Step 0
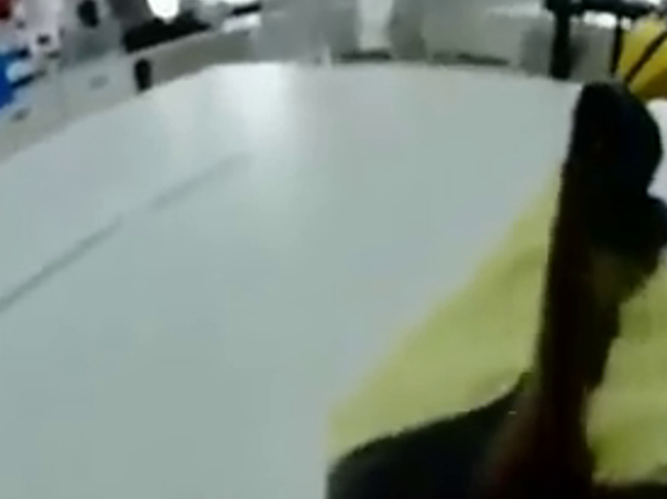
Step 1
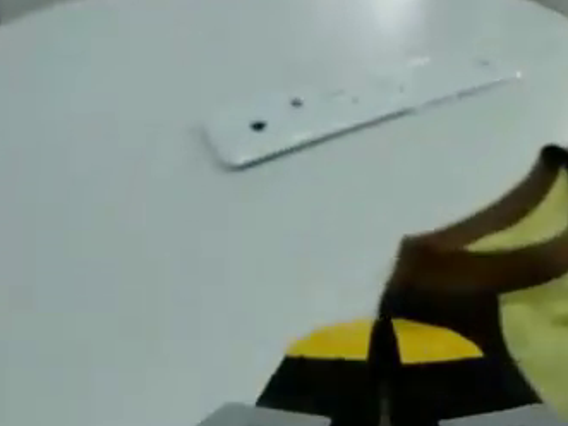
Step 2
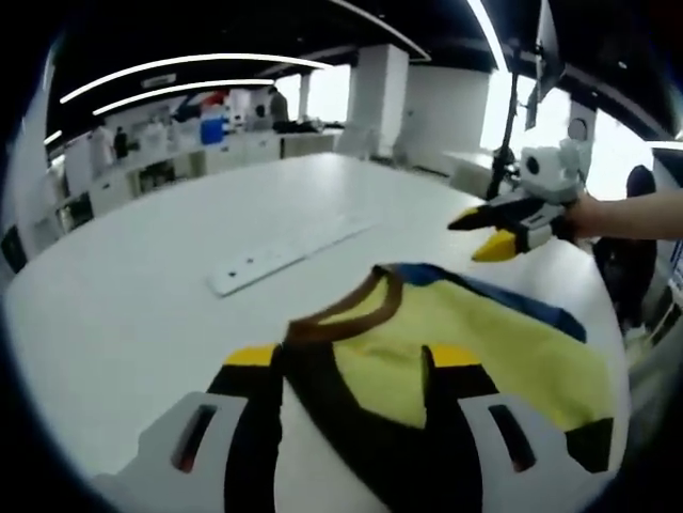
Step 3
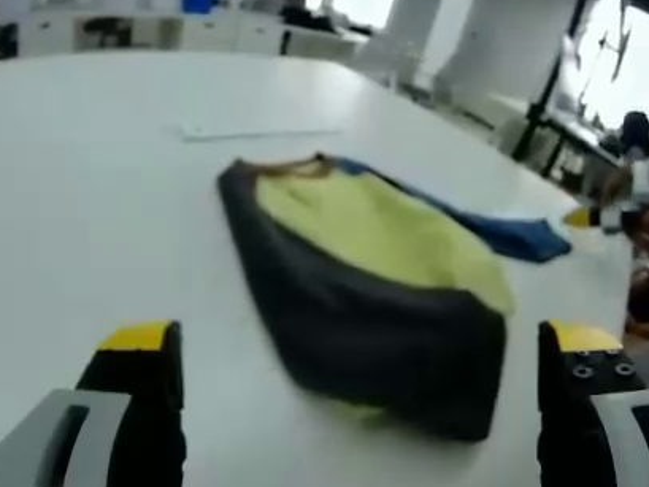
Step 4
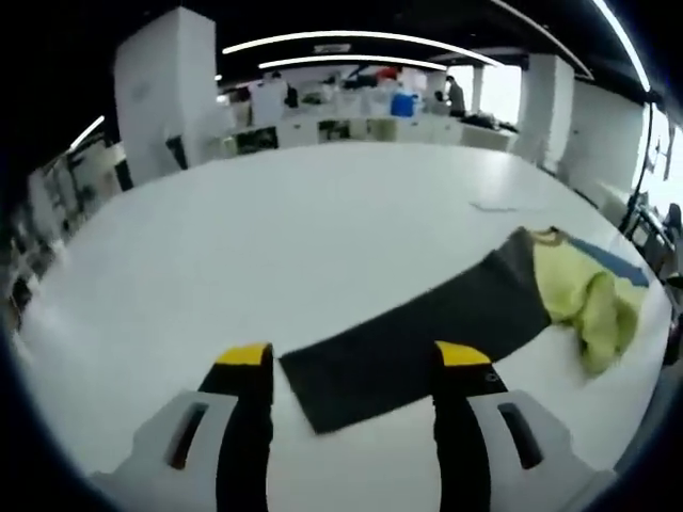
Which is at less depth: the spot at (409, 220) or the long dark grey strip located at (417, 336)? the long dark grey strip located at (417, 336)
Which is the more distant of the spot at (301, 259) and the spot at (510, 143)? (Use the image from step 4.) the spot at (510, 143)
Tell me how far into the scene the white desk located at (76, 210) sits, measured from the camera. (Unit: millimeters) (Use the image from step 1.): 175mm
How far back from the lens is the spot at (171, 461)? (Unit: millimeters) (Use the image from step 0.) 199mm
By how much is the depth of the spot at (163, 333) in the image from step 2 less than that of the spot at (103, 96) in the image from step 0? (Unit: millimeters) 2104mm
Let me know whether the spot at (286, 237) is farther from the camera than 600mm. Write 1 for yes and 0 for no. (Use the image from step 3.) 0
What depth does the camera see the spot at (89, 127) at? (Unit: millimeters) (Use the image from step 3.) 391mm
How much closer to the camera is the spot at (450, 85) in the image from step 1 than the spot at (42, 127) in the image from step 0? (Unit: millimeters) 1782mm
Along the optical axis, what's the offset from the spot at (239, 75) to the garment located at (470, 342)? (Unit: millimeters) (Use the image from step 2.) -3880mm
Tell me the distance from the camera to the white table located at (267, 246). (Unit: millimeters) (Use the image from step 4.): 341mm
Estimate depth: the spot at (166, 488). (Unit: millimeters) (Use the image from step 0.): 187mm
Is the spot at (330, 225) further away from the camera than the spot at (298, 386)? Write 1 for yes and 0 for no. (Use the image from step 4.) 1
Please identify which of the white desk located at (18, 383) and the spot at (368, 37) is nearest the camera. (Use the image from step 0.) the white desk located at (18, 383)
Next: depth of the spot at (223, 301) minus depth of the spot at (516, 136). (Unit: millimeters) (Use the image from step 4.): -1689mm
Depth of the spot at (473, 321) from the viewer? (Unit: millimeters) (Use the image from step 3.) 222mm
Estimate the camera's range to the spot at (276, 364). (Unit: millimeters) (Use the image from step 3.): 225mm
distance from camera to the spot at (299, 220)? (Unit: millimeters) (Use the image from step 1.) 168mm
